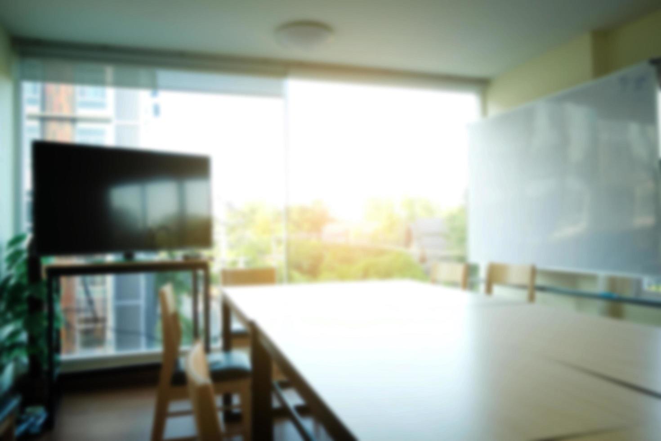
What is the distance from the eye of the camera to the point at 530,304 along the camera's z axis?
2.26m

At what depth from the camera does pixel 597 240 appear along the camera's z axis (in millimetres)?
3406

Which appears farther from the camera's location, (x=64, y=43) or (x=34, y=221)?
(x=64, y=43)

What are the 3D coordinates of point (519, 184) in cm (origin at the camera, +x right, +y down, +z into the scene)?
(167, -32, 415)

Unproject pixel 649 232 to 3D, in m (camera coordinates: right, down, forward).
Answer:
(2.07, 0.08, 3.05)

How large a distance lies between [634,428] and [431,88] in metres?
4.41

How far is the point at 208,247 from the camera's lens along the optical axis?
3.76 metres

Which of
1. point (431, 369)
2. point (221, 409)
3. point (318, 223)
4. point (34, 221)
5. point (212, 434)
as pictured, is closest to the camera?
point (212, 434)

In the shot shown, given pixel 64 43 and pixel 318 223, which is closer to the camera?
pixel 64 43

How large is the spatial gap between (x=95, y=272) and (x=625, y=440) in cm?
317

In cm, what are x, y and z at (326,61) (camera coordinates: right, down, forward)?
(-4, -148, 436)

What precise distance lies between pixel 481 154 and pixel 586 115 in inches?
47.4

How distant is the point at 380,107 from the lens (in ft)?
15.8

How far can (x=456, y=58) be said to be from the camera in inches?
169

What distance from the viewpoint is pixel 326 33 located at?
3555 millimetres

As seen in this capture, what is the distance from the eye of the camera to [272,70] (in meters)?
4.37

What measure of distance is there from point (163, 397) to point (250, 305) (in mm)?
582

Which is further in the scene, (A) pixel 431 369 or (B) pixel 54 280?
(B) pixel 54 280

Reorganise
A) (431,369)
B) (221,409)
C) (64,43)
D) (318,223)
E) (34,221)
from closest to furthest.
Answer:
(431,369) → (221,409) → (34,221) → (64,43) → (318,223)

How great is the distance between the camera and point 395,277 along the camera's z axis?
195 inches

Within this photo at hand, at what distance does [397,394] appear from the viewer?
1.03 m

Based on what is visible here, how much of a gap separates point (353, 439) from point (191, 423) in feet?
8.03

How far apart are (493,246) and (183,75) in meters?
3.25
